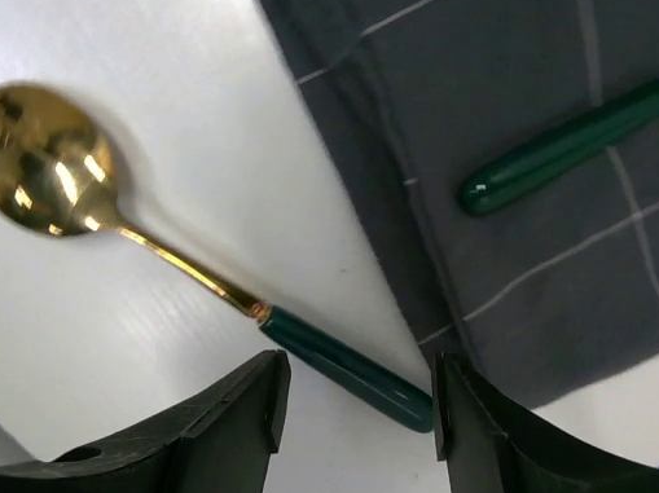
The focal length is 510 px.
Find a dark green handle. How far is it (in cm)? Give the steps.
Pixel: (549, 155)
Edge pixels: (561, 125), (581, 161)
Size in the image = sqrt((581 - 561)^2 + (161 - 125)^2) = 41 px
True size ≈ 1.4 cm
Depth = focal length * true size / size in the image = 510 * 1.4 / 41 = 17.4 cm
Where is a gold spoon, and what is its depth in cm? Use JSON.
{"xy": [39, 159], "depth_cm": 14.6}
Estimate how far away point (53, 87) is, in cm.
14.3
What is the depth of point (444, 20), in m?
0.143
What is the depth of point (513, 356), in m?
0.195
